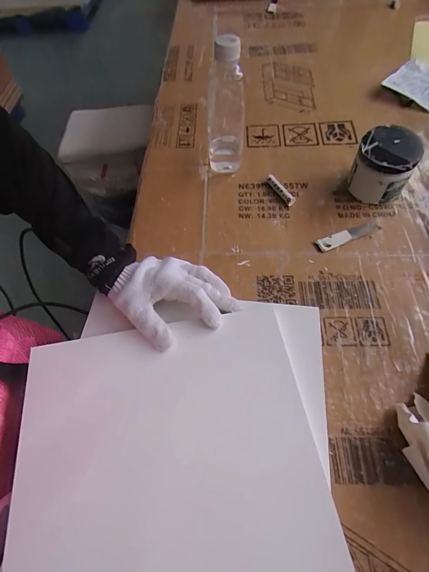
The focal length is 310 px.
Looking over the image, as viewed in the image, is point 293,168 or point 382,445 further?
point 293,168

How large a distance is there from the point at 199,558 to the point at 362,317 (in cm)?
32.6

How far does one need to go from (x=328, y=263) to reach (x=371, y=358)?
0.14 m

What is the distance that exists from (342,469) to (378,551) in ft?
0.22

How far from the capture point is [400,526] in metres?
0.29

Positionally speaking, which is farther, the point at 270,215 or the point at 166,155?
the point at 166,155

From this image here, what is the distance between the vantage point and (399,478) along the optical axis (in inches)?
12.16

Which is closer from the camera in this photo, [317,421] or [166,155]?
[317,421]

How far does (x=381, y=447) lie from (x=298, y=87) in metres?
0.61

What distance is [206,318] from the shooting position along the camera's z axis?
35.9 cm

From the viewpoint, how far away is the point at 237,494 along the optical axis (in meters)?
0.35

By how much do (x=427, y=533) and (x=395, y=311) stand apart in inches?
8.81

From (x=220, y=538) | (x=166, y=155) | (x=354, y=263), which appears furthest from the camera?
(x=166, y=155)

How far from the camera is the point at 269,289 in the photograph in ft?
1.38

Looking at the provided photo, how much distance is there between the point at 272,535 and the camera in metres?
0.32

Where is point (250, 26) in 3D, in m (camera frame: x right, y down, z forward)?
(0.076, -0.545, 0.657)

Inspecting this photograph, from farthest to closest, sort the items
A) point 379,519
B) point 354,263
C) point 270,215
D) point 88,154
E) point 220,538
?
point 88,154
point 270,215
point 354,263
point 220,538
point 379,519

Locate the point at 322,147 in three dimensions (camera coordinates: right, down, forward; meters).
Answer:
(0.179, -0.231, 0.522)

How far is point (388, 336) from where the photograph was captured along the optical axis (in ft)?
1.25

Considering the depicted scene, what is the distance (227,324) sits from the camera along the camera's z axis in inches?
14.61

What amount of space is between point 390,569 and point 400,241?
0.37 m

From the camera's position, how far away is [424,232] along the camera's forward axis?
43.6 centimetres

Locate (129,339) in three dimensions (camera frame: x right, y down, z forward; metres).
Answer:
(-0.101, 0.063, 0.372)
